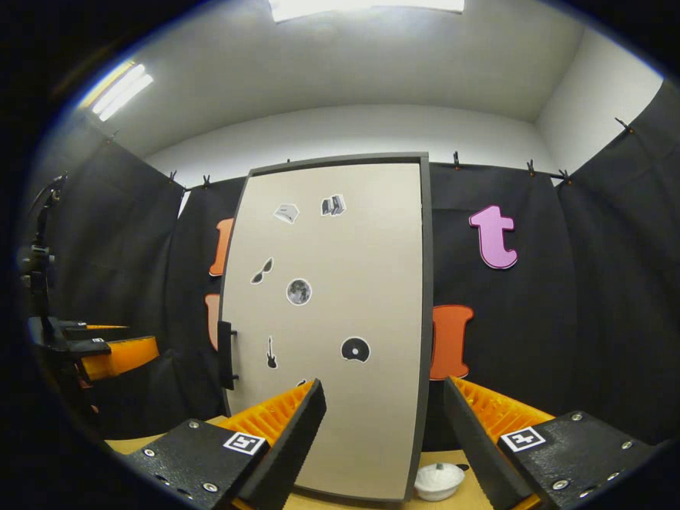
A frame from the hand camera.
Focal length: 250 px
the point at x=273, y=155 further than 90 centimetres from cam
yep
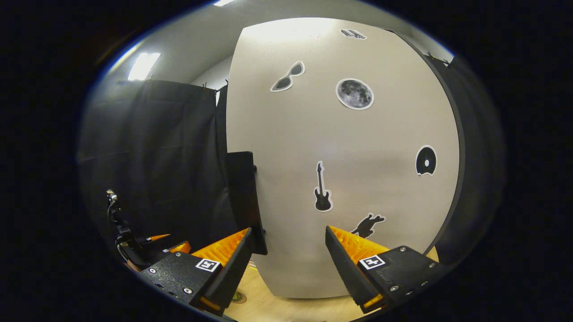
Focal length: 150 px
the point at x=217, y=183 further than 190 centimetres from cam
nope
